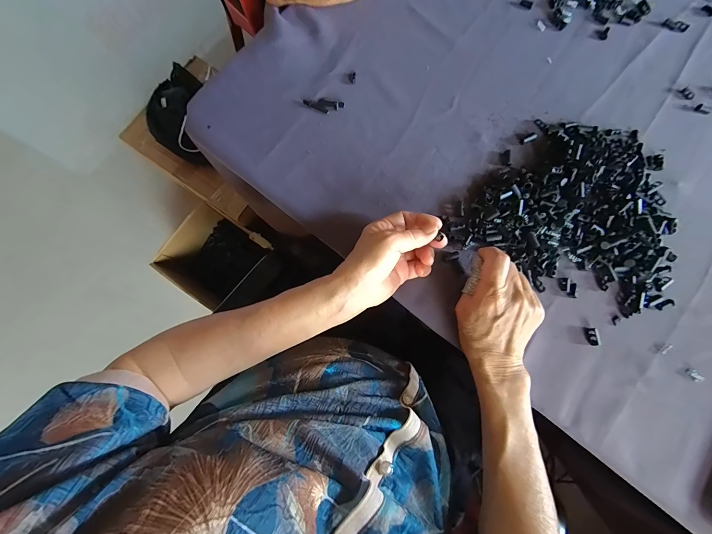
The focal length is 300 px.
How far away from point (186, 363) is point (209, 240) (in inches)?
25.47

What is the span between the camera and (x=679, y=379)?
316 mm

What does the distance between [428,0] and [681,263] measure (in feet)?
1.512

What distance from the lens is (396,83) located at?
39.4 centimetres

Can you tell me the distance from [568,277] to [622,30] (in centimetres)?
35.4

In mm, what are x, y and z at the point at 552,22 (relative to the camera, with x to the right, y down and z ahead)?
(267, -331, 405)

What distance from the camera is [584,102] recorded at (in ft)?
1.251

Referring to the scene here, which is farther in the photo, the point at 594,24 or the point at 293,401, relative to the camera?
the point at 594,24

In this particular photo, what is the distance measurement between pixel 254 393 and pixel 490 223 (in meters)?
0.313

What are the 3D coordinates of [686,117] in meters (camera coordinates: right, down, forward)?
(0.416, -0.188, 0.377)

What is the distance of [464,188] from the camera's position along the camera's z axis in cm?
35.9

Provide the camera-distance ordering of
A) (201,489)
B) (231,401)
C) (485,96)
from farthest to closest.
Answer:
(485,96)
(231,401)
(201,489)

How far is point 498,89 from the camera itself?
15.27 inches

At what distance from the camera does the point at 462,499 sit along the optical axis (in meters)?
0.365

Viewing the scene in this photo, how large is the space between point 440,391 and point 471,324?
0.538 feet

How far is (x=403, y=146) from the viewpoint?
375 millimetres

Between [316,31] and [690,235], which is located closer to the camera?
[690,235]

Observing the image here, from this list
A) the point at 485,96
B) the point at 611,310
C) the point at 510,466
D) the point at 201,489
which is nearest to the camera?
the point at 201,489

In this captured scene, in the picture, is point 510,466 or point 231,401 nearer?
point 510,466

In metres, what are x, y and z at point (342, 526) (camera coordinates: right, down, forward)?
(-0.010, 0.181, 0.209)

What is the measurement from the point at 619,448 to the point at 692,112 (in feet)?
1.369

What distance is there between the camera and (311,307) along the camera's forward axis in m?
0.277

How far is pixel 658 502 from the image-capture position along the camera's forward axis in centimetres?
29.4
